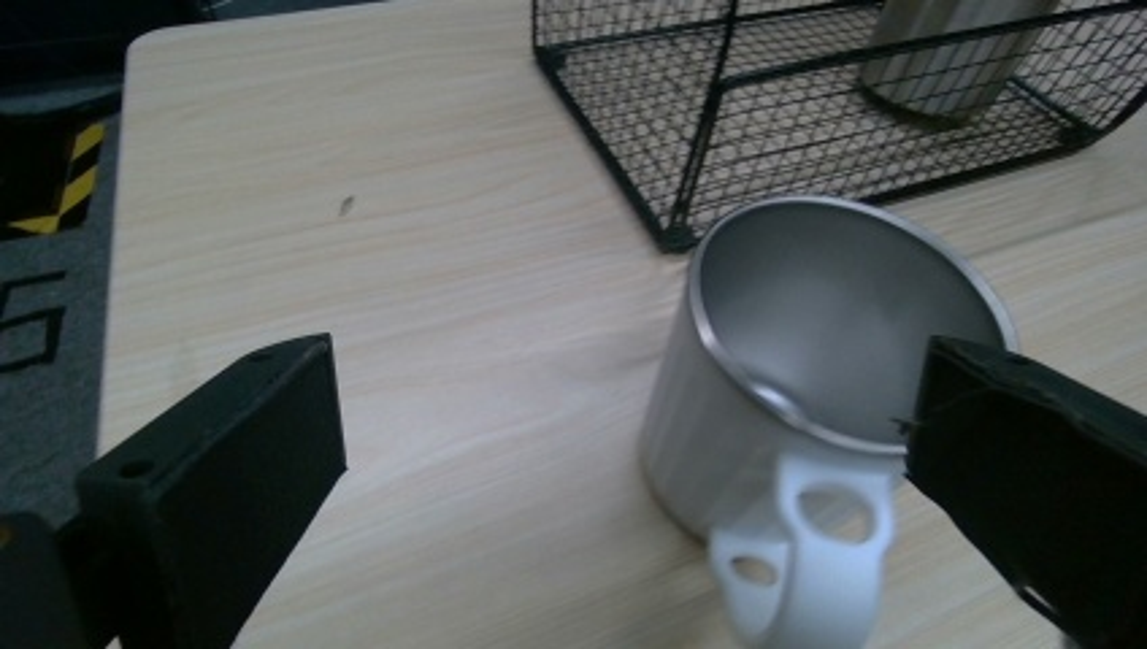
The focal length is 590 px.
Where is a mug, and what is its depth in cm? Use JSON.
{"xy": [826, 287], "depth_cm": 20.1}
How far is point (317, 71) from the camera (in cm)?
38.1
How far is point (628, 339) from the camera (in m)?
0.268
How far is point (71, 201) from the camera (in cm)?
111.1
